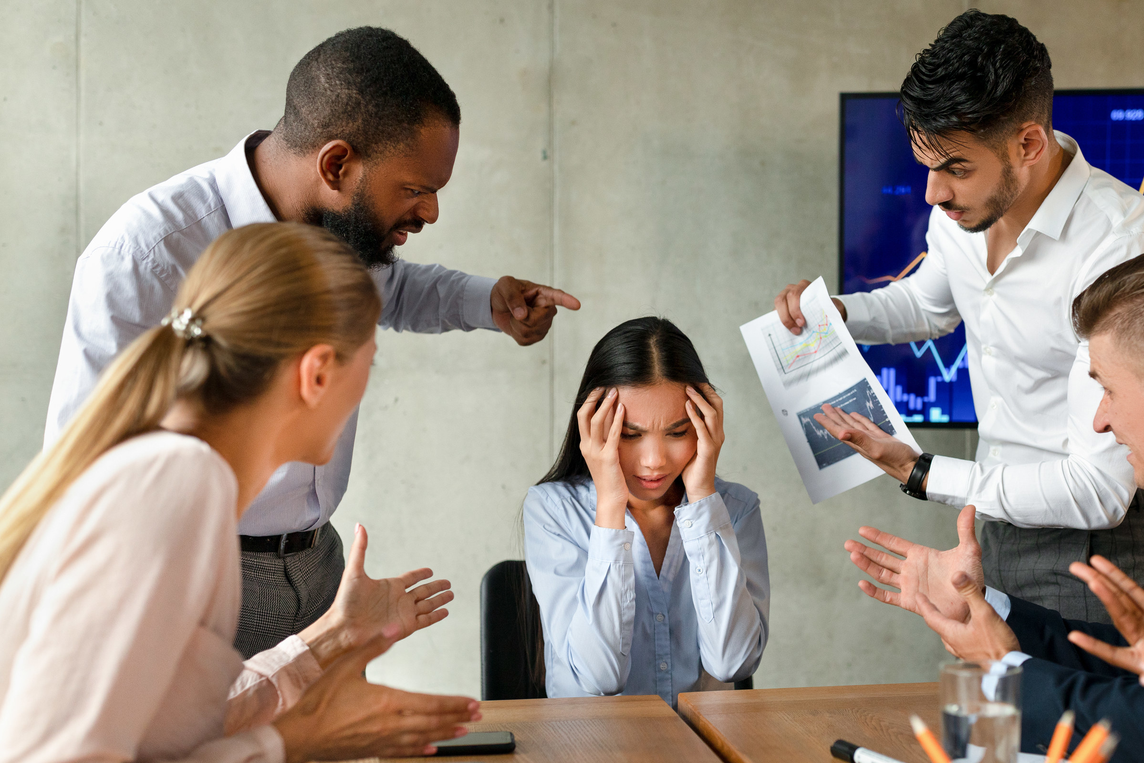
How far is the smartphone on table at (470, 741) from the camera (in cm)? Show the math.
Opposite edges: (434, 744), (514, 741)
Real size ≈ 11.2 cm
Size in the image = sqrt((514 - 434)^2 + (744 - 741)^2) = 80 px
Focal length ≈ 1110 px
Depth = focal length * real size / size in the image = 1110 * 11.2 / 80 = 155.4 cm
